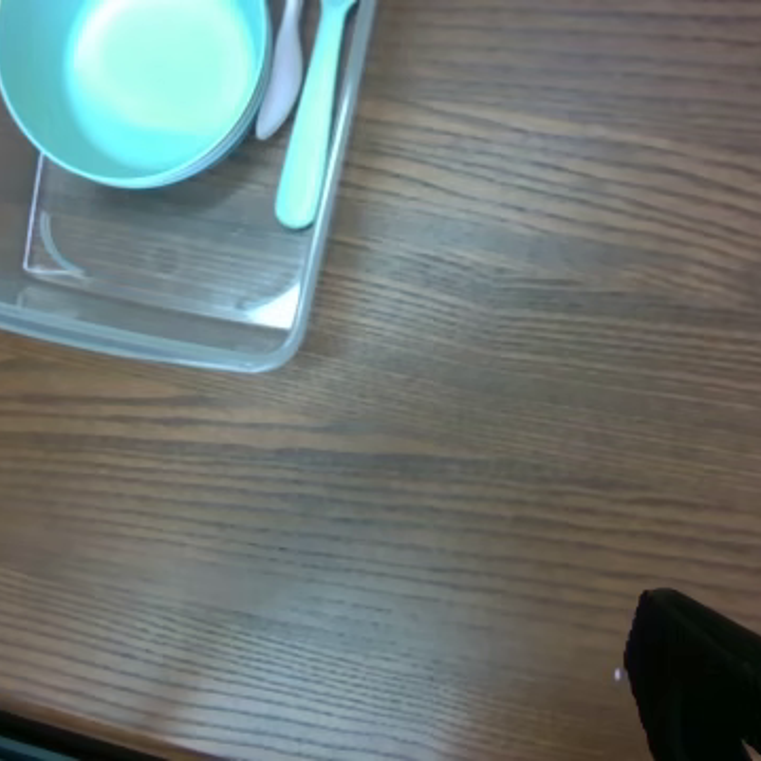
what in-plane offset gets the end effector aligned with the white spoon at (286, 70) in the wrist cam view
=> Left 0.5 cm and up 6.9 cm.
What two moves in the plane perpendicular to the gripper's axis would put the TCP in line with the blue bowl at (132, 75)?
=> Left 8.0 cm and up 6.7 cm.
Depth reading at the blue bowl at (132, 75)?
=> About 33.5 cm.
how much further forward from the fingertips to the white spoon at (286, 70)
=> About 28.7 cm.
